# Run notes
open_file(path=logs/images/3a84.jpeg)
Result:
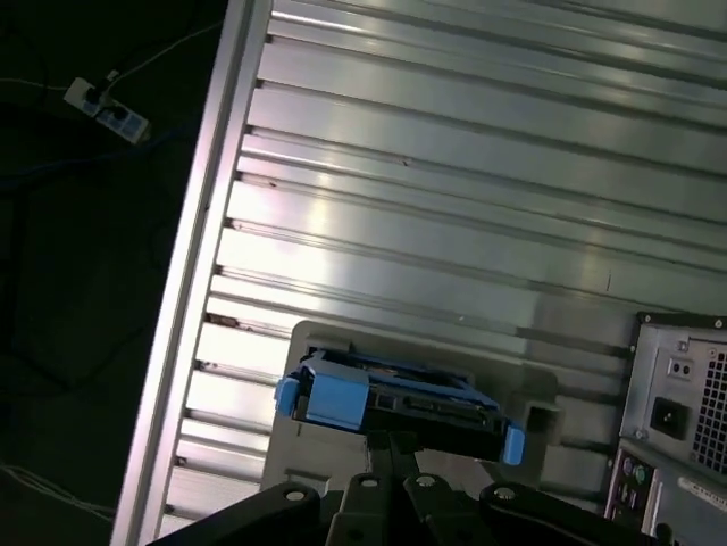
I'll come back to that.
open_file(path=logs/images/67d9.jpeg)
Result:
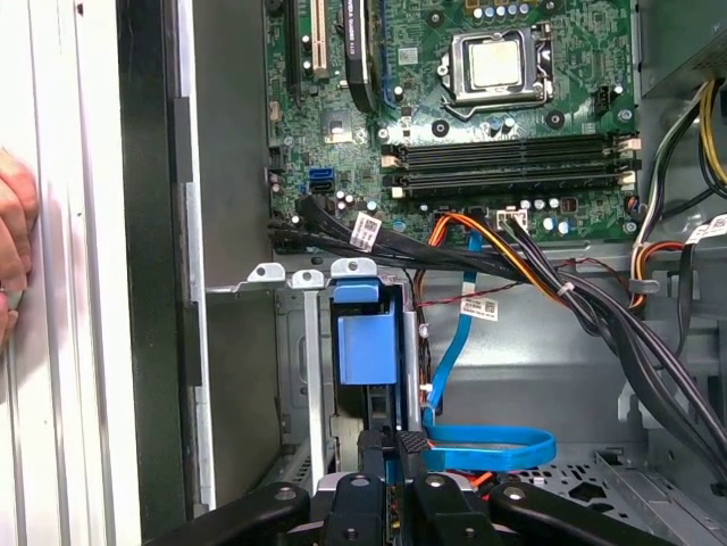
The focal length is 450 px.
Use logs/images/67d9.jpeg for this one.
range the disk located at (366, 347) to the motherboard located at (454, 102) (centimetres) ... 20.2
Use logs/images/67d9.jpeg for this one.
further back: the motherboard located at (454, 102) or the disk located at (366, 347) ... motherboard
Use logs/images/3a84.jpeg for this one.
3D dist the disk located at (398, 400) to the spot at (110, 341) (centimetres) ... 121.2
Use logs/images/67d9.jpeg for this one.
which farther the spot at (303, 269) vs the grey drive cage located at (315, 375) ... spot at (303, 269)
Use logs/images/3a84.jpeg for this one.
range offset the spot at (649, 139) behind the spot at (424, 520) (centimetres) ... 27.6
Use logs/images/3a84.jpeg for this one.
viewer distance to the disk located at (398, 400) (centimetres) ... 21.5
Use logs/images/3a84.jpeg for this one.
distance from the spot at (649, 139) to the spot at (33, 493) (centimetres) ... 156.0
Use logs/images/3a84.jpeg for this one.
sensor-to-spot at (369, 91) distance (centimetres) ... 37.7
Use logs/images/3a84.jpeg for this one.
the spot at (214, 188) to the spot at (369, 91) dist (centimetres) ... 15.5
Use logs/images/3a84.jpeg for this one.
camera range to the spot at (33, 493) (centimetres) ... 120.1
